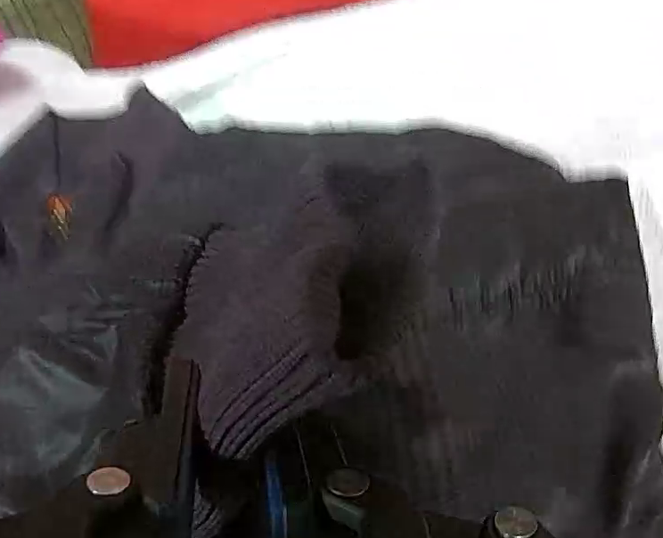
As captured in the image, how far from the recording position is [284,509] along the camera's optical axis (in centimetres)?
7.6

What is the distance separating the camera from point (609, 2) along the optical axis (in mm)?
356

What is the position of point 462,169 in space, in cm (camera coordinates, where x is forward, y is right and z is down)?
(23.2, 5.8, -4.2)

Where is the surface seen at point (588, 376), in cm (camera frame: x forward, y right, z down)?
(17.3, 9.1, 3.8)

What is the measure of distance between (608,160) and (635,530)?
177 millimetres

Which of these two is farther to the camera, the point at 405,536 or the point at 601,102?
the point at 601,102

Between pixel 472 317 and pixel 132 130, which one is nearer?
pixel 472 317

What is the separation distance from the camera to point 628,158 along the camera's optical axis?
0.247 meters

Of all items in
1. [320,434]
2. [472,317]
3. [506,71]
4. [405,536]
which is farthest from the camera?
[506,71]

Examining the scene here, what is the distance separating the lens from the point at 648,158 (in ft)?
0.801

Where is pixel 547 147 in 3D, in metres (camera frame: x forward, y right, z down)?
(0.264, 0.115, -0.060)

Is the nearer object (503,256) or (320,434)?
(320,434)

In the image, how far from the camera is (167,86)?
387 mm

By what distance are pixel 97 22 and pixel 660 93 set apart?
493 mm

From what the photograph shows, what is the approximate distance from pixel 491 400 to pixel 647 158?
6.40 inches

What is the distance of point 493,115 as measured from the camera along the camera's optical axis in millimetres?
290

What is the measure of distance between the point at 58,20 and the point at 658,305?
0.824 metres

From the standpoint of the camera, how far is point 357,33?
38.0 cm

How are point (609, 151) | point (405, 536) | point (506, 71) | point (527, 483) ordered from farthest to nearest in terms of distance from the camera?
point (506, 71), point (609, 151), point (527, 483), point (405, 536)

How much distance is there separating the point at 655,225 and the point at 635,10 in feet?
0.771

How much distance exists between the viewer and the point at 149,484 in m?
0.074

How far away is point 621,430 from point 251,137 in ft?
0.802

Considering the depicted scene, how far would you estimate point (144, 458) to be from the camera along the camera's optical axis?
79 millimetres
